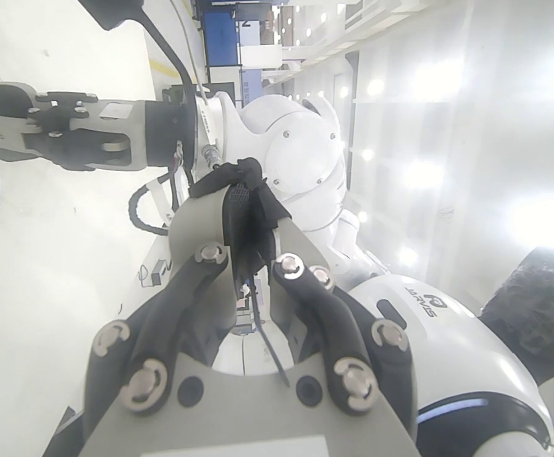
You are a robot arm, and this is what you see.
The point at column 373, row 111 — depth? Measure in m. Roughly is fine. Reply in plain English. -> Measured from the camera, the point at column 373, row 111 is 5.57 m away.
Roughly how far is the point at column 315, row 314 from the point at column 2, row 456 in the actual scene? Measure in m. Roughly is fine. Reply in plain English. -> The real-world distance between the point at column 315, row 314 and the point at column 2, row 456 is approximately 0.38 m.
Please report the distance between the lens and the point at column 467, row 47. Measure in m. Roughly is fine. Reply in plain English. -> The point at column 467, row 47 sits 3.92 m from the camera.
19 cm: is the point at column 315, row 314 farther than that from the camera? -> no
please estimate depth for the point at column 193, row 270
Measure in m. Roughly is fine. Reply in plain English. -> The camera is separated from the point at column 193, row 270 by 0.09 m.
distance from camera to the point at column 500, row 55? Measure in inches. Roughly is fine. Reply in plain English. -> Seen from the camera, the point at column 500, row 55 lies at a depth of 143 in.
